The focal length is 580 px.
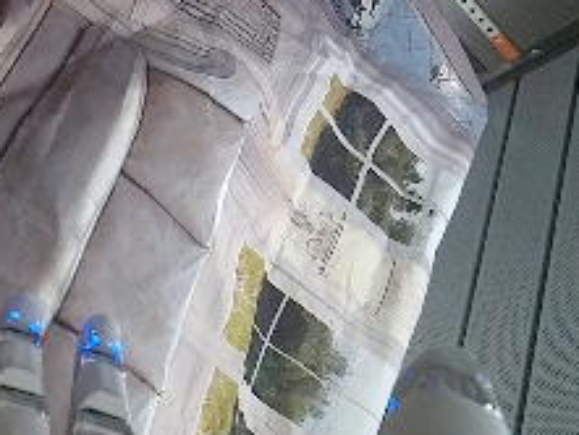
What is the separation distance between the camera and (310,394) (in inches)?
32.98

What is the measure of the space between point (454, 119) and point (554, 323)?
2.535 feet

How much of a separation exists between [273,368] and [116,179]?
33.3 cm

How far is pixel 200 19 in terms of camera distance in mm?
860

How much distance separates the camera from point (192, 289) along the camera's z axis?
684 mm

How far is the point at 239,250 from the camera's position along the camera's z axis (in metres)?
0.785

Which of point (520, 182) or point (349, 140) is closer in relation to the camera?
point (349, 140)

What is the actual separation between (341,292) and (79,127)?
18.13 inches

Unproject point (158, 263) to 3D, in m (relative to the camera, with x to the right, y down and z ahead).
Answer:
(-0.144, 0.044, 0.656)

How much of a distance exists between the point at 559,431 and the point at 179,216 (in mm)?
1195

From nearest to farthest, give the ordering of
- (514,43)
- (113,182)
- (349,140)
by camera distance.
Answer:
(113,182) < (349,140) < (514,43)

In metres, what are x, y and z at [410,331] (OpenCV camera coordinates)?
(0.166, 0.160, 0.960)

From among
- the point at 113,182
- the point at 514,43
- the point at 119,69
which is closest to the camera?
the point at 113,182

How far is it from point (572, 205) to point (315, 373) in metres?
1.299

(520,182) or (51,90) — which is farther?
(520,182)

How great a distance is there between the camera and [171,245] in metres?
0.676

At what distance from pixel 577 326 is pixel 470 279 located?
1.157 ft

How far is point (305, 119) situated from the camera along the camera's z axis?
95.3 cm

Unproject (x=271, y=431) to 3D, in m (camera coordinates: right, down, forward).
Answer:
(-0.021, 0.261, 0.786)

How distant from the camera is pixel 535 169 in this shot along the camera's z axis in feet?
6.970

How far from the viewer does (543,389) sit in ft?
5.344

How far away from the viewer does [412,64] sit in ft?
3.808
